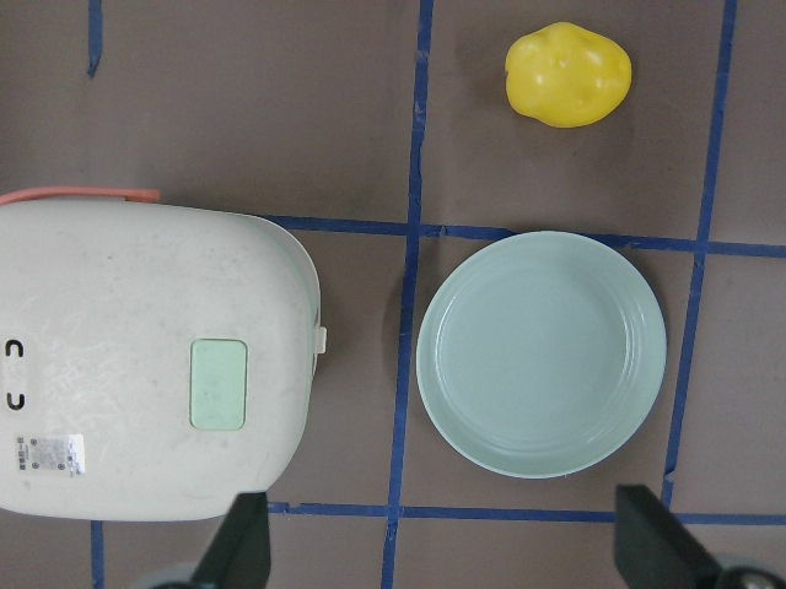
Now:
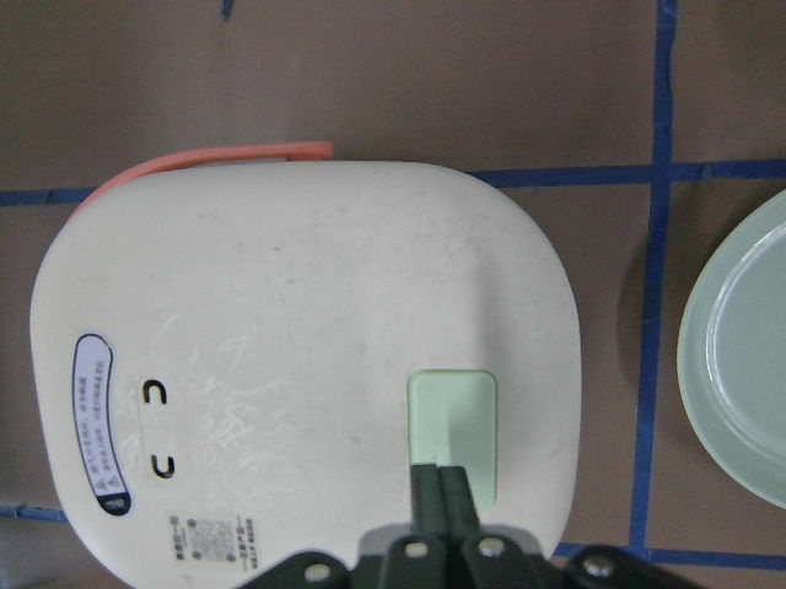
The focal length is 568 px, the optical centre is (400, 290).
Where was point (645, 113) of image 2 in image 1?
[403, 187]
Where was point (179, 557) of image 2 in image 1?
[22, 467]
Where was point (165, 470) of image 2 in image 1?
[16, 404]
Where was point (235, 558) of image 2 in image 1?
[64, 467]
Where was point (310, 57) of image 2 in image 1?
[159, 117]
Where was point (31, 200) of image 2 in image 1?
out of view
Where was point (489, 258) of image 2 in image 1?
[246, 272]
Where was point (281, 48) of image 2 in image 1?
[137, 107]
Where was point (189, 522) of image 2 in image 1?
[32, 441]
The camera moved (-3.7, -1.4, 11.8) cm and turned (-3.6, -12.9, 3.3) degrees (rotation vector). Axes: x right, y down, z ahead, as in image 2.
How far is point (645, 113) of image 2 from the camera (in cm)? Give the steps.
In image 1: (403, 187)
Lens distortion: small
Without the rotation = (403, 187) rotated by (3.6, 12.9, -3.3) degrees = (527, 143)
Parallax in x = 527 - 645 = -118 px
Pixels from centre = 527 - 400 = 127 px
Depth = (focal length · move right - pixels from centre · move ahead) / parallax = (568 · (-3.7) - 127 · 11.8) / (-118) = (-2101.6 - 1498.6) / (-118) = -3600.2 / (-118) = 30.5 cm
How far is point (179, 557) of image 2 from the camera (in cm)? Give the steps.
In image 1: (22, 467)
Lens distortion: small
Without the rotation = (22, 467) rotated by (3.6, 12.9, -3.3) degrees = (197, 427)
Parallax in y = 427 - 557 = -130 px
Pixels from centre = 427 - 290 = 137 px
Depth = (focal length · move down - pixels from centre · move ahead) / parallax = (568 · (-1.4) - 137 · 11.8) / (-130) = (-795.2 - 1616.6) / (-130) = -2411.8 / (-130) = 18.6 cm
